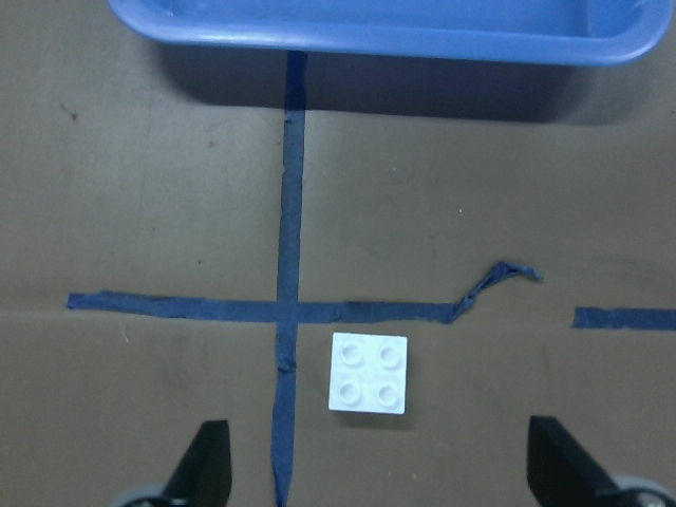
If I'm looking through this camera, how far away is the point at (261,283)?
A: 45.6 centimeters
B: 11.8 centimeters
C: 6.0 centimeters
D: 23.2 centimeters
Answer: D
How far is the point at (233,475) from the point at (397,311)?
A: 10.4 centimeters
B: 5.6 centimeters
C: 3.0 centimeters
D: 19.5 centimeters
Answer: A
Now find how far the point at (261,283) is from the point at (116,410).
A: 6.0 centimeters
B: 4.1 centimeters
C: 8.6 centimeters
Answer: C
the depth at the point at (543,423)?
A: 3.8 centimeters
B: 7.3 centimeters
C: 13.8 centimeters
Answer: C
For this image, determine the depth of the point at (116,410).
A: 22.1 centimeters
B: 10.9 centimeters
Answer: A
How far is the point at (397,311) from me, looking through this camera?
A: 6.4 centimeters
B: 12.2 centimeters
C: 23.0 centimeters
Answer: C
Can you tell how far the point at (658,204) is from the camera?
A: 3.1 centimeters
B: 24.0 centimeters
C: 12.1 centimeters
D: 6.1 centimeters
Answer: B
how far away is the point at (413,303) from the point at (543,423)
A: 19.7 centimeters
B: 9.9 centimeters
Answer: B
